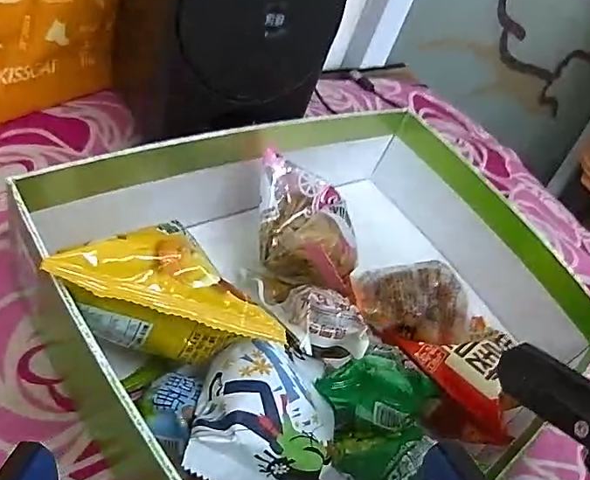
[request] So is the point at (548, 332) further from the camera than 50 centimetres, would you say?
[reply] no
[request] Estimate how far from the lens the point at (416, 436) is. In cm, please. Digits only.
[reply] 22.7
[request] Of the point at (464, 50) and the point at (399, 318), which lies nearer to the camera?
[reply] point at (399, 318)
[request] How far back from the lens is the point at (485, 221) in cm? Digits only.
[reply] 35.2
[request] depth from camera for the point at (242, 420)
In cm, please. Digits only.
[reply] 18.5
